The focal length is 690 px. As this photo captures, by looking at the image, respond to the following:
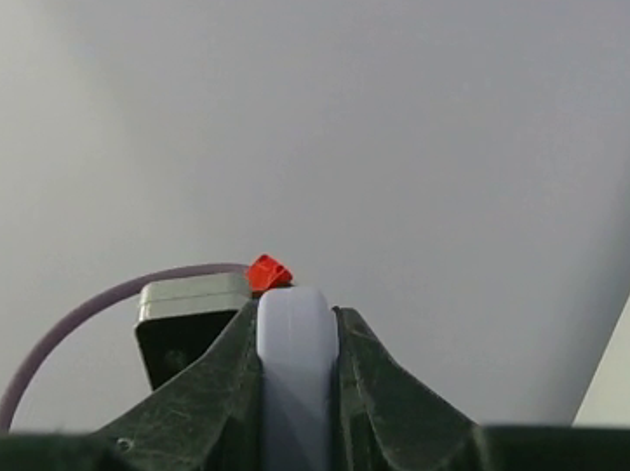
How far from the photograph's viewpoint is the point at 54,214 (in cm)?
76.1

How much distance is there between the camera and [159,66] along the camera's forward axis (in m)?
0.771

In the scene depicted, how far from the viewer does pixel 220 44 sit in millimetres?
777

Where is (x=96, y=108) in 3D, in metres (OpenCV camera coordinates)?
(-0.244, -0.142, 0.765)

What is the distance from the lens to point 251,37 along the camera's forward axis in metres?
0.780

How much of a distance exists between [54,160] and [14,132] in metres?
0.053

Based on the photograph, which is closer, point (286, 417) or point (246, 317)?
point (286, 417)

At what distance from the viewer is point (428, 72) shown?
79.9 centimetres

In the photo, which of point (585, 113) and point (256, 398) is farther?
point (585, 113)

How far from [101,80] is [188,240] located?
20.4cm

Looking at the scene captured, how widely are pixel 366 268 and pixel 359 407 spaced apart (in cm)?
70.5

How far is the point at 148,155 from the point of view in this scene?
2.526 ft

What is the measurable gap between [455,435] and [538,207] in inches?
30.46

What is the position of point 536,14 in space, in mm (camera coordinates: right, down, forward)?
(264, -263, 810)

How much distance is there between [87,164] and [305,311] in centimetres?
70.3

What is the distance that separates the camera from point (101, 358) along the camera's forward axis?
76.4 centimetres

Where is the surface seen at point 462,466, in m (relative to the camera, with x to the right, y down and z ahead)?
(0.008, 0.013, 0.039)

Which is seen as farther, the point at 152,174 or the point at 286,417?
the point at 152,174

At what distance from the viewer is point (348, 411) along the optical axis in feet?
0.292

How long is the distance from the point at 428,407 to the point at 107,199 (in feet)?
2.374

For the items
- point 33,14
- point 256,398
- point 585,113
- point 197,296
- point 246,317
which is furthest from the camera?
point 585,113

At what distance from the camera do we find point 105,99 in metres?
0.766

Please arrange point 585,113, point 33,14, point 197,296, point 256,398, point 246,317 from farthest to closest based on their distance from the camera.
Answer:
1. point 585,113
2. point 33,14
3. point 197,296
4. point 246,317
5. point 256,398
